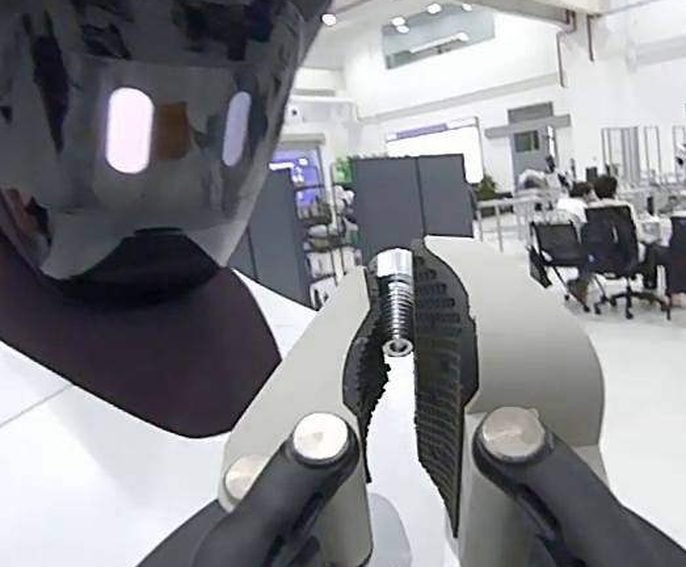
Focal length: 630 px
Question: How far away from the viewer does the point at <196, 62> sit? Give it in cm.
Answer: Looks like 28.3 cm.

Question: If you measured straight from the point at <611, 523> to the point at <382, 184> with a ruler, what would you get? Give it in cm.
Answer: About 432.7 cm, straight-line.

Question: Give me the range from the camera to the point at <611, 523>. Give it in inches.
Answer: About 2.8 in from the camera.

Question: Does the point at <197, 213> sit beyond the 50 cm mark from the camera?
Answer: No

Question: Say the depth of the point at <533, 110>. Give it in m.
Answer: About 7.207 m from the camera.

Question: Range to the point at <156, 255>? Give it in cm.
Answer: I'd say 34.1 cm.

